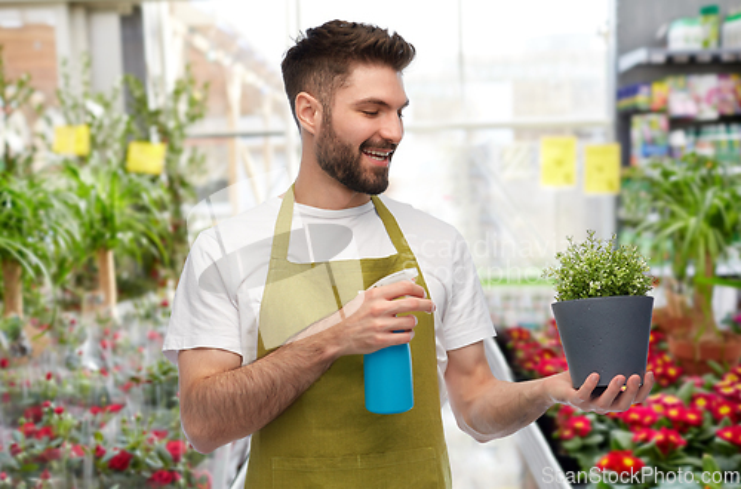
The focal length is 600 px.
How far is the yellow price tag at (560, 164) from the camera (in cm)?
314.6
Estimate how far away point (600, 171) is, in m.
3.09
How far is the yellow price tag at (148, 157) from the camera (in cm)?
295.7
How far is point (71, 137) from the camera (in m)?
3.15
